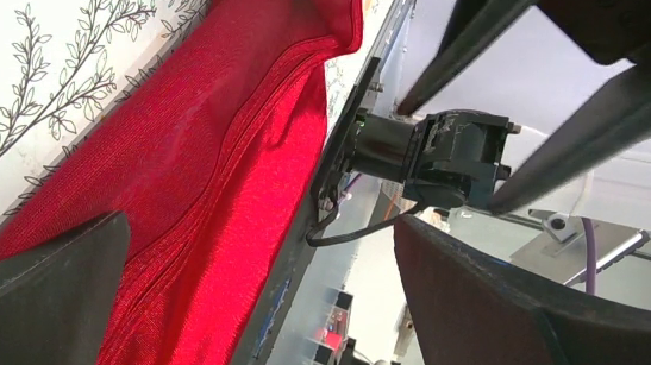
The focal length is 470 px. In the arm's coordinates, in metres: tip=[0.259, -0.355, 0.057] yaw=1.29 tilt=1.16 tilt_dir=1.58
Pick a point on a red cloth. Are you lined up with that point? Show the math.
Red cloth: at (205, 157)
Spot straight below the gripper: (156, 191)
Error right in the picture ≈ 0.029 m
Error up in the picture ≈ -0.002 m
Picture right, in the arm's axes = (cos(yaw), sin(yaw)) = (cos(1.29), sin(1.29)) = (0.277, 0.961)
Picture up, in the arm's axes = (-sin(yaw), cos(yaw)) = (-0.961, 0.277)
Move = error right × picture right + error up × picture up = 0.029 × (0.277, 0.961) + (-0.002) × (-0.961, 0.277) = (0.010, 0.027) m
New position = tip + move = (0.259, -0.355) + (0.010, 0.027) = (0.269, -0.328) m
Length of the move = √(0.010² + 0.027²) = 0.029 m
Lined up (within 0.02 m)? 0.029 ≥ 0.02, so no
